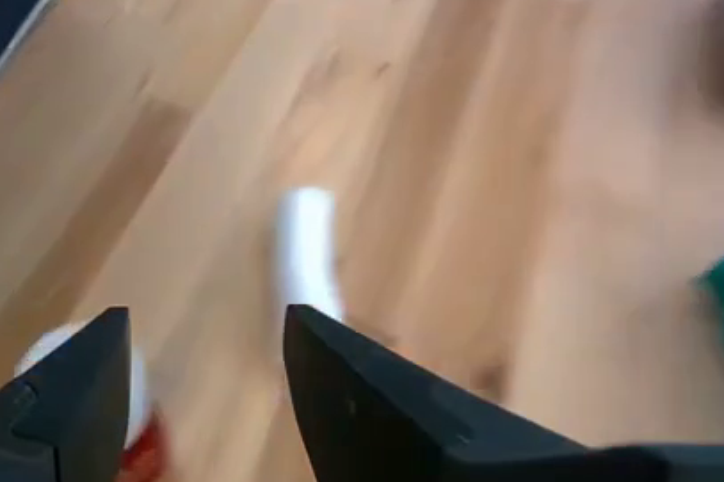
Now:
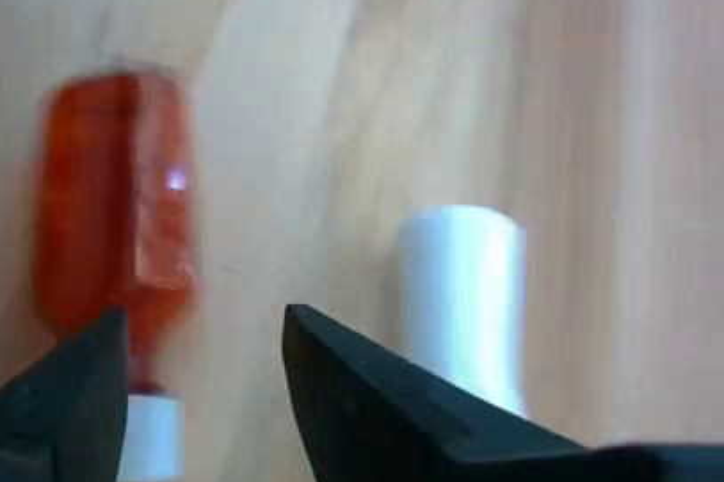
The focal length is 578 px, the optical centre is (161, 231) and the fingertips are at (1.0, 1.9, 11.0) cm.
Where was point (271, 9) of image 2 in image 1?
[248, 82]
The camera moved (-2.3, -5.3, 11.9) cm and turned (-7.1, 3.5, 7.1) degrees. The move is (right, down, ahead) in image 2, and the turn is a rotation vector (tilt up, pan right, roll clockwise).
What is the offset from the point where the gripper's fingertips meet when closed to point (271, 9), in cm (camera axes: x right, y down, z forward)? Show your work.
In image 1: (248, 82)
Lens distortion: small
With the camera's turn undone = (248, 82) rotated by (7.1, -3.5, -7.1) degrees = (191, -4)
Disparity in x = 191 - 271 = -80 px
Pixels from centre = 191 - 161 = 30 px
Depth = (focal length × move right - pixels from centre × move ahead) / disparity = (578 × (-2.3) - 30 × 11.9) / (-80) = (-1329.4 - 357) / (-80) = -1686.4 / (-80) = 21.1 cm
Right of the camera = (x - centre x) × depth / focal length = (271 - 161) × 21.1 / 578 = 4.0 cm
Down from the camera = (y - centre y) × depth / focal length = (9 - 231) × 21.1 / 578 = -8.1 cm
From the fingertips = (right, down, depth) - fingertips = (4.0, -8.1, 21.1) - (1.0, 1.9, 11.0) = (3.0, -10.0, 10.1) cm
Between the fingers? no
